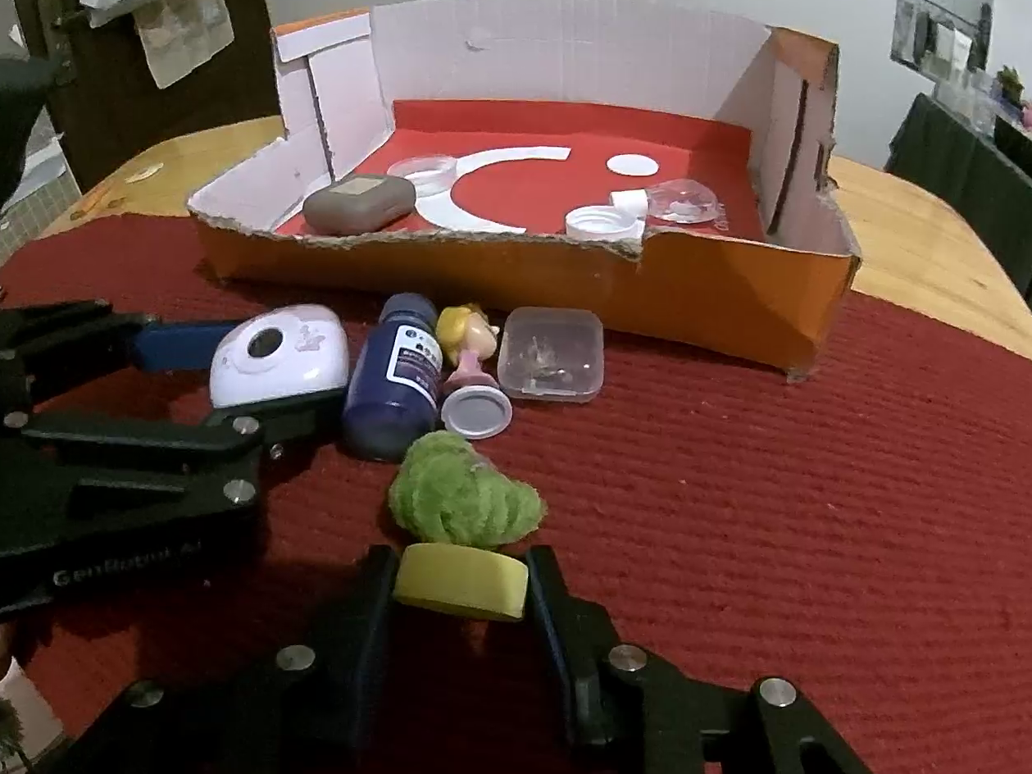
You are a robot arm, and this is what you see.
Distance of the small blonde doll from the lens?
Answer:
16.2 centimetres
What gripper opening do I need for the dark blue bottle?
Answer:
2.6 centimetres
